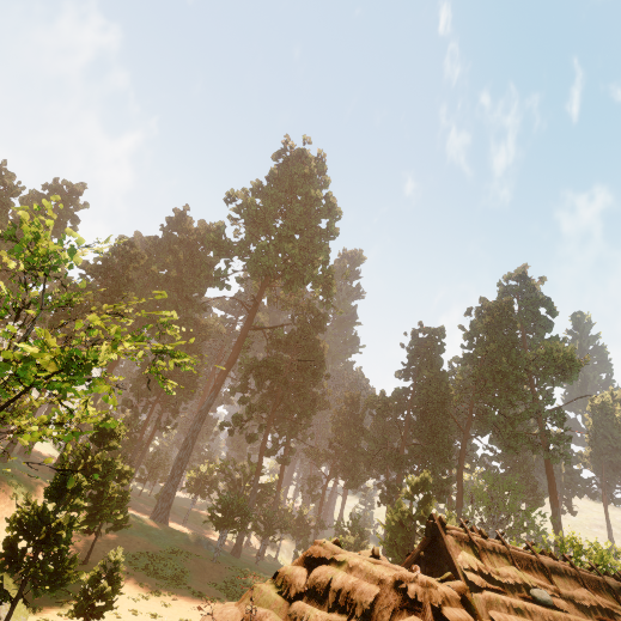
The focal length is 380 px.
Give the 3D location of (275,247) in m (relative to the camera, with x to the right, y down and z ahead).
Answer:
(-4.48, -8.14, 48.72)

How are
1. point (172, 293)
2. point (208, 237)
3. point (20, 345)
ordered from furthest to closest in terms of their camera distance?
point (172, 293)
point (208, 237)
point (20, 345)

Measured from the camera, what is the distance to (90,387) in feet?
29.9

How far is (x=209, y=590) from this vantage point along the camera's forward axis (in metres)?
27.8

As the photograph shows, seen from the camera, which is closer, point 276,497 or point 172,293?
point 276,497

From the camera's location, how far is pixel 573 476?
7737 cm

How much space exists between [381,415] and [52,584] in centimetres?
4798

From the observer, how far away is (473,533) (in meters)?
15.8

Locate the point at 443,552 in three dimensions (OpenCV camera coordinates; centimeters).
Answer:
(496, 905, 1450)

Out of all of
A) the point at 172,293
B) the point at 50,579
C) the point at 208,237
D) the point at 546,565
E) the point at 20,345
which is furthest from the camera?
the point at 172,293

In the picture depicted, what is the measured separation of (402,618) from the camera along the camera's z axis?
810 centimetres

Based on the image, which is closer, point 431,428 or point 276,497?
point 276,497

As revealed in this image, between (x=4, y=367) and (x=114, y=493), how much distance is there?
21.7 metres

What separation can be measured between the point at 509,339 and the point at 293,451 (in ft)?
123

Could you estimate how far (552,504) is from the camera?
5485 centimetres

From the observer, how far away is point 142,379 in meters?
50.9

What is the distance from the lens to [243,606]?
930cm

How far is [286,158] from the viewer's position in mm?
54585

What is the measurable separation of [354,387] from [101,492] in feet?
188

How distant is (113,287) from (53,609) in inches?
1208

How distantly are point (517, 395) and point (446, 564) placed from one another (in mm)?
47138

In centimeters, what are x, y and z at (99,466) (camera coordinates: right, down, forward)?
(-1166, 857, 2109)

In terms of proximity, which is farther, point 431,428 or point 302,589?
point 431,428
